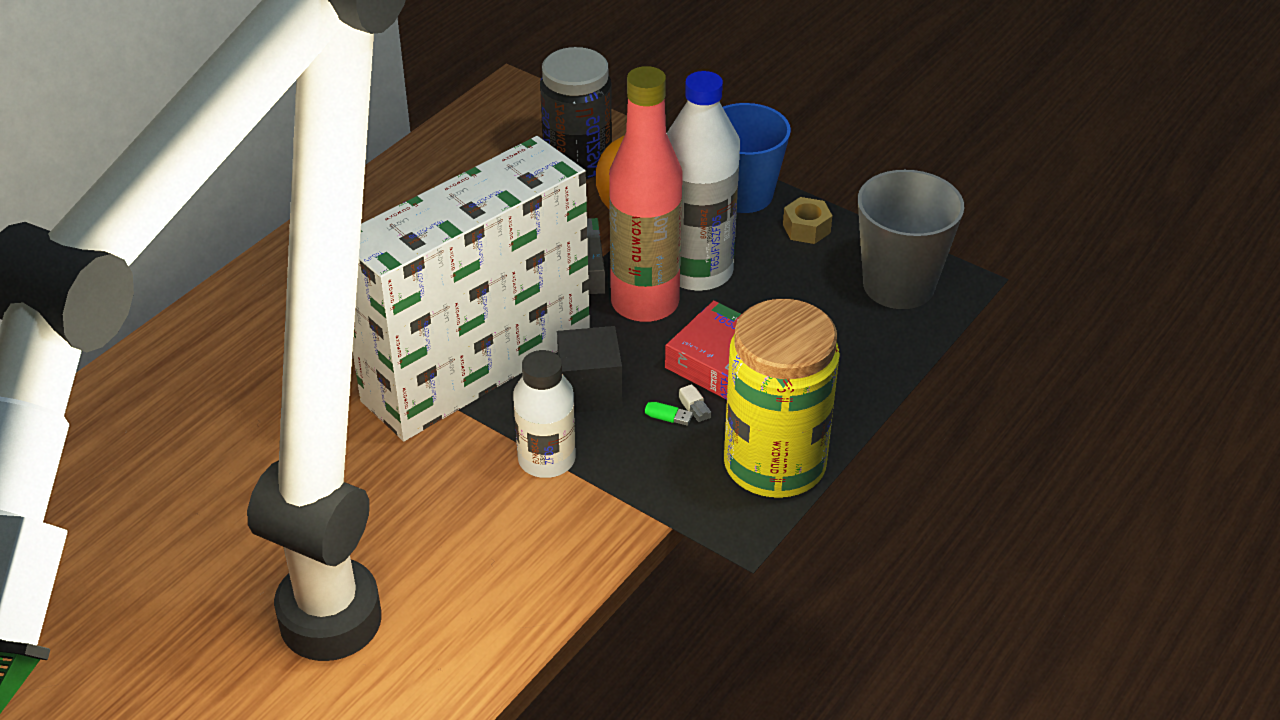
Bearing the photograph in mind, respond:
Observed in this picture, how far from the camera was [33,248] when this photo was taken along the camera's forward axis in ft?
2.953

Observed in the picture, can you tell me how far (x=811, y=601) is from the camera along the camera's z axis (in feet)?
7.013

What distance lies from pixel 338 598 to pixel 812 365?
37.3 cm

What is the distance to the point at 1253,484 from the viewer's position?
2.283 metres

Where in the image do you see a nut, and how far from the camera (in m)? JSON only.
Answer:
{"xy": [807, 220], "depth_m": 1.519}

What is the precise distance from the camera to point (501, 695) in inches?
46.22

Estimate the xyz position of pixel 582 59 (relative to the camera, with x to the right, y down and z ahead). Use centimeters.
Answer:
(-5.3, -27.5, 154.3)

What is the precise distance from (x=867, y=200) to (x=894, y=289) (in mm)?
80

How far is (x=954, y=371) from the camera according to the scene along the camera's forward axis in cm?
244.0

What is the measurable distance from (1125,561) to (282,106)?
1215 millimetres

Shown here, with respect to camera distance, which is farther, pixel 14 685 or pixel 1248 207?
pixel 1248 207

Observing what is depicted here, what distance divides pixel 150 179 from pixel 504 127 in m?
0.766

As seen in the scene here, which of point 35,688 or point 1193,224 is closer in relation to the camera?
point 35,688

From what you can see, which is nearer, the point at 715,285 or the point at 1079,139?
the point at 715,285

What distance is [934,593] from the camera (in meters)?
2.147

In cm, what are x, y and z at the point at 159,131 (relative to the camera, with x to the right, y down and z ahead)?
(-26.2, -12.5, 91.9)

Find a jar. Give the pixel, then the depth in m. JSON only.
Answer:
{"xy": [577, 105], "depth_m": 1.529}

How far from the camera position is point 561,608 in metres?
1.229

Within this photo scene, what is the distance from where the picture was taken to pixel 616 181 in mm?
1363
